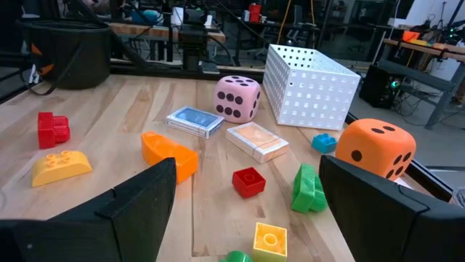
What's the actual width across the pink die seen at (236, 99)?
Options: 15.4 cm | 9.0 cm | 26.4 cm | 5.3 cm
9.0 cm
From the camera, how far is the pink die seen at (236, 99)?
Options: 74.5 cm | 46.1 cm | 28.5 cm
46.1 cm
